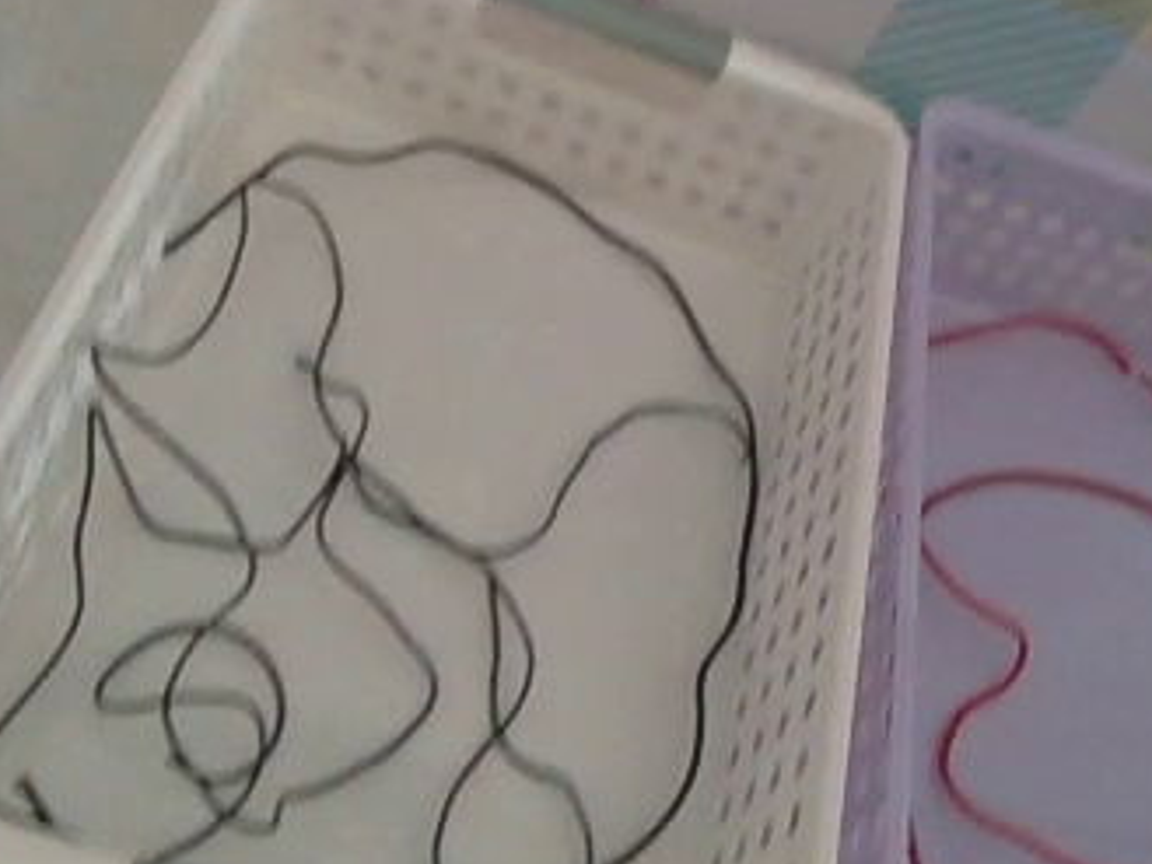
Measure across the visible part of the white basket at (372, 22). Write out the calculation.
Physical size: about 20.6 cm
Opposite edges: (30, 334), (855, 626)
Size in pixels = sqrt((855 - 30)^2 + (626 - 334)^2) = 875 px
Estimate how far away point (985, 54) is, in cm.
55.6
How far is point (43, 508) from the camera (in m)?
0.348
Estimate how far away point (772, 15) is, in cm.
56.6
